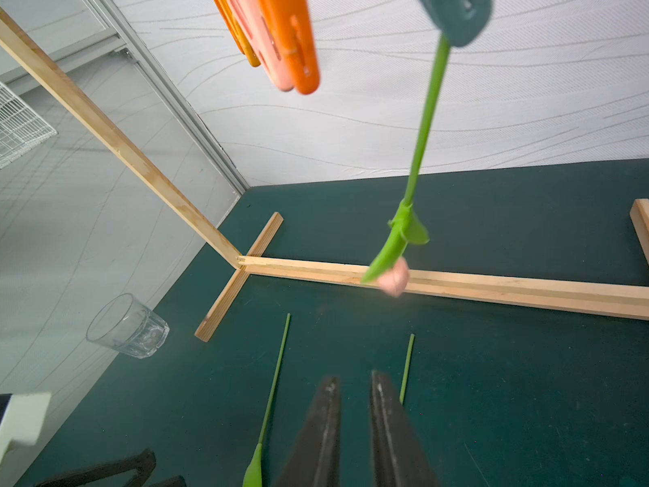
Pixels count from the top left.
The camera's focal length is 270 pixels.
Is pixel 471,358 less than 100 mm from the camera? No
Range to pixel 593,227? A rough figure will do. About 33 cm
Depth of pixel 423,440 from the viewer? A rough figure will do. About 27 cm
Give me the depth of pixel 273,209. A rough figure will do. About 70 cm
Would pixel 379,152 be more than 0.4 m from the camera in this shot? Yes
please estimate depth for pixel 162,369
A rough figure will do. About 49 cm
